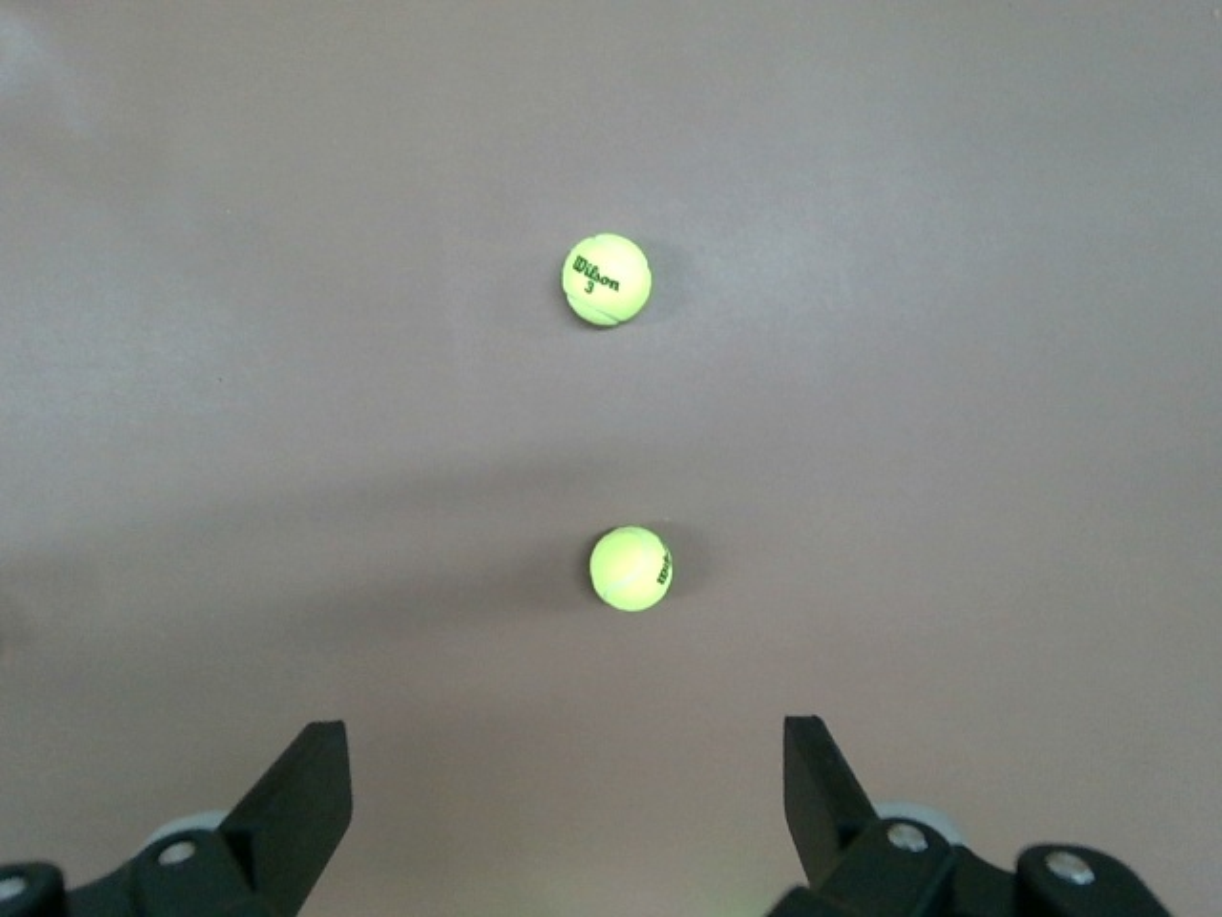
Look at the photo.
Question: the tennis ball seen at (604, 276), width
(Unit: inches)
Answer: About 2.5 inches.

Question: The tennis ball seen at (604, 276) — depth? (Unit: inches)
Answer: I'd estimate 21.5 inches.

